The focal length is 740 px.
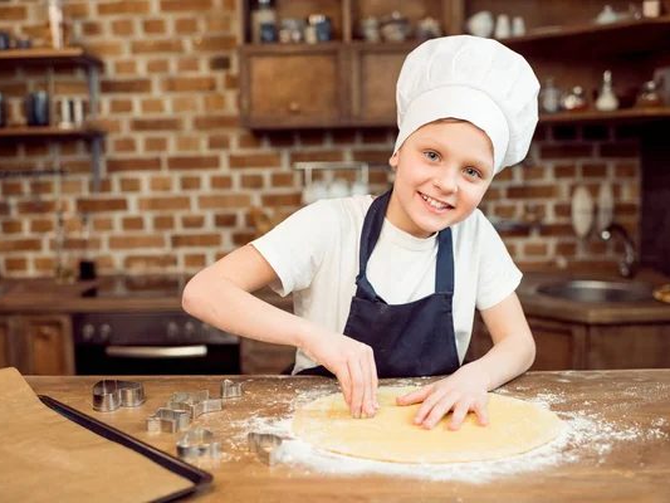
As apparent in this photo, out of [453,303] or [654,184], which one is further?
[654,184]

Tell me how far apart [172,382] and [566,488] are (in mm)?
717

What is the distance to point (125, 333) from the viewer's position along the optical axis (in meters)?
2.62

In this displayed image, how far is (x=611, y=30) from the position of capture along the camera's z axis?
2.59 metres

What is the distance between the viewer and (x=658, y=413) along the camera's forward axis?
45.5 inches

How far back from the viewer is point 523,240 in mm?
3167

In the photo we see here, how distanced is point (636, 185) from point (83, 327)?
7.50 feet

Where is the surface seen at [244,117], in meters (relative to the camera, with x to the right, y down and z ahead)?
(-0.35, -0.52, 2.86)

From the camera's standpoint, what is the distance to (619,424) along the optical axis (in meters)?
1.10

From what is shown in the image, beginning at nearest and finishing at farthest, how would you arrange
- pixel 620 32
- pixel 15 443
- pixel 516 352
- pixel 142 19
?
1. pixel 15 443
2. pixel 516 352
3. pixel 620 32
4. pixel 142 19

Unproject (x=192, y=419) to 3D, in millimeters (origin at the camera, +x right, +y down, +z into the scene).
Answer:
(-215, 254, 1116)

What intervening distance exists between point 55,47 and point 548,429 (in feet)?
8.29

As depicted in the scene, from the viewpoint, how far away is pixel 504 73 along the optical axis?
1.35 m

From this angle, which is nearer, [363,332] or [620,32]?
[363,332]

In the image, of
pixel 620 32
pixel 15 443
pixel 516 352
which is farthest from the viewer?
pixel 620 32

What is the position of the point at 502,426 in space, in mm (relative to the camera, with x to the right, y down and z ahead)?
(245, 257, 1089)

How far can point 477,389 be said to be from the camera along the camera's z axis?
1.18 meters

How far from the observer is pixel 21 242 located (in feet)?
10.5

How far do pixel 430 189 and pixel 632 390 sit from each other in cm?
50

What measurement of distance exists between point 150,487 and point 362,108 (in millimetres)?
2206

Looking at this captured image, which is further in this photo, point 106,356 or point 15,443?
point 106,356

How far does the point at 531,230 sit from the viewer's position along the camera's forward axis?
10.4 feet

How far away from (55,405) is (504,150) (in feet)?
2.98
